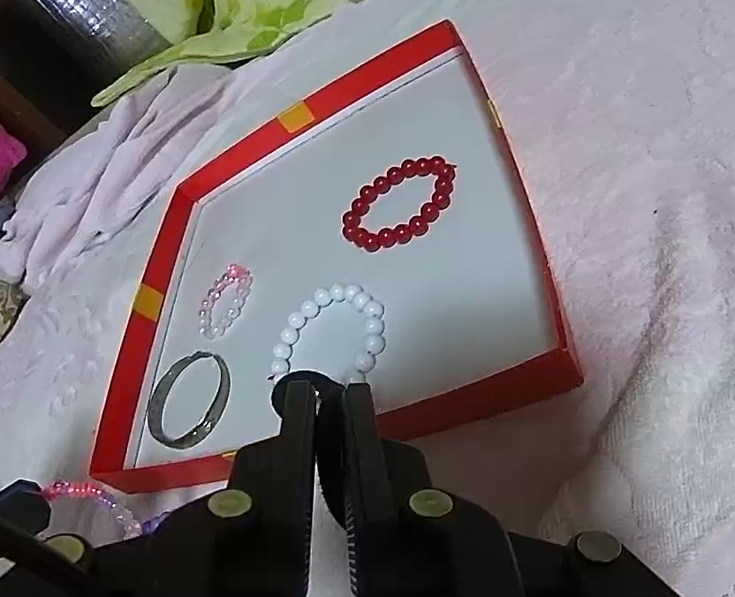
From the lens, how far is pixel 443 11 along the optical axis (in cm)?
42.5

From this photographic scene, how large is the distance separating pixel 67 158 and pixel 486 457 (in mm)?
765

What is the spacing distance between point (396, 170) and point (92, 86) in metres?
1.04

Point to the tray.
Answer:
(542,243)

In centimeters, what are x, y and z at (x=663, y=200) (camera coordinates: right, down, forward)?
(13.3, -4.1, 21.5)

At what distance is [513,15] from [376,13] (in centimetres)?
19.5

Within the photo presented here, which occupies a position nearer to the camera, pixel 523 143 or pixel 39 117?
pixel 523 143

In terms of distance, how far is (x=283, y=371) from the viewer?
0.27 m

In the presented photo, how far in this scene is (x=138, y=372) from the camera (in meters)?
0.34

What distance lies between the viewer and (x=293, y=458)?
0.322ft

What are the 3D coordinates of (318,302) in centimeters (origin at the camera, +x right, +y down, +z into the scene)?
(-2.6, 0.2, 28.5)

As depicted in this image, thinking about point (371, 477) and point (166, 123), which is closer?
point (371, 477)

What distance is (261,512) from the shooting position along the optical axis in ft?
0.27

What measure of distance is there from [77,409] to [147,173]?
32.5 centimetres

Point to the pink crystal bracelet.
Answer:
(101, 495)

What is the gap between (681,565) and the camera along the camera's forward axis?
0.14 m

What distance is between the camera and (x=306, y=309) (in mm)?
284

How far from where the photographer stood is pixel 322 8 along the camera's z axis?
0.60 metres

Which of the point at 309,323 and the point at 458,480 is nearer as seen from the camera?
the point at 458,480
